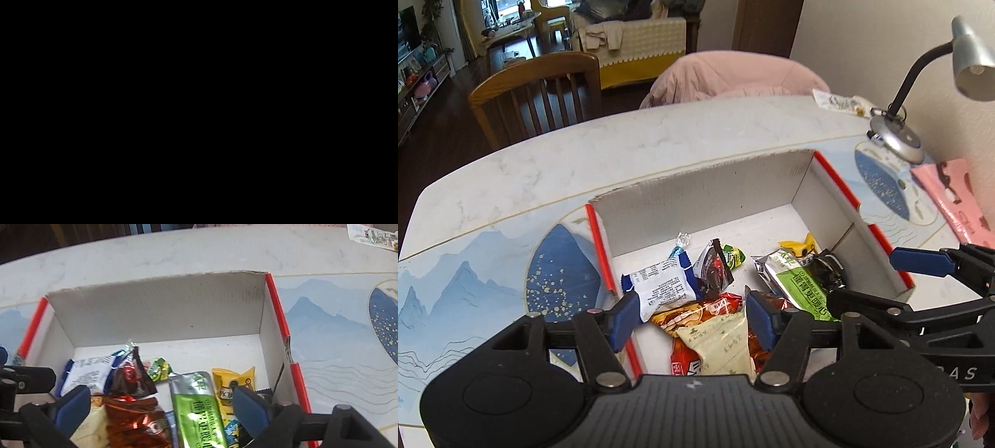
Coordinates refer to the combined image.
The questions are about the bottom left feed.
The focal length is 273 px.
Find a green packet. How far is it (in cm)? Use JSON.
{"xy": [200, 421], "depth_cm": 25.2}
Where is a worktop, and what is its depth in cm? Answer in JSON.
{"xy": [132, 257], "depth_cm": 53.3}
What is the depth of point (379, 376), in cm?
27.7
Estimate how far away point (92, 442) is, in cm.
22.6
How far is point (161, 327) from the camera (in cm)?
35.9
